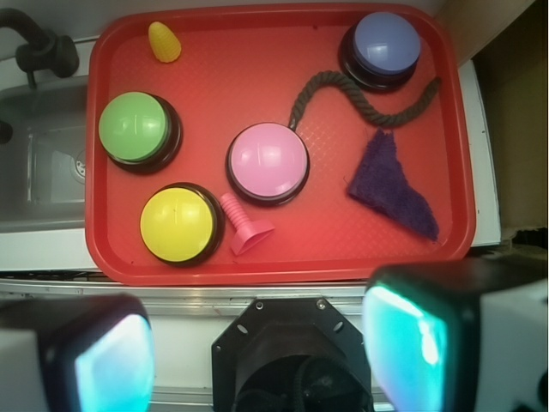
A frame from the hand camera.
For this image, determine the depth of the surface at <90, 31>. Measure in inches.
Around 12.2 in.
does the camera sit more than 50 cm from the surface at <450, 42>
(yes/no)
No.
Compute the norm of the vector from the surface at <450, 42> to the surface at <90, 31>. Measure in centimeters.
Around 40.9 cm.
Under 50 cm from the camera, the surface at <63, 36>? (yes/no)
Yes.
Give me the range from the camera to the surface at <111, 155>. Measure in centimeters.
Around 28.2 cm.
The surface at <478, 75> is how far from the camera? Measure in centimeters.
Around 30.4 cm.
